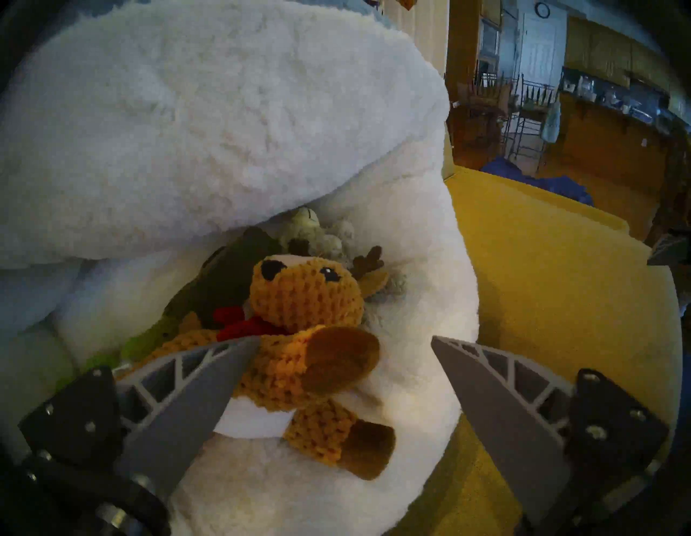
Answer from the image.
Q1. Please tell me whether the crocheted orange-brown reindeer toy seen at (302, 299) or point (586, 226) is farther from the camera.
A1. Point (586, 226).

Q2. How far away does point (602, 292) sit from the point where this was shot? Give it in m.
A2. 0.362m.

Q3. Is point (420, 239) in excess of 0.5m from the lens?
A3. No.

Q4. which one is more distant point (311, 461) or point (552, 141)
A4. Point (552, 141).

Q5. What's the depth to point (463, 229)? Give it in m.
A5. 0.511m.

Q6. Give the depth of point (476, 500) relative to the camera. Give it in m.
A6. 0.184m.

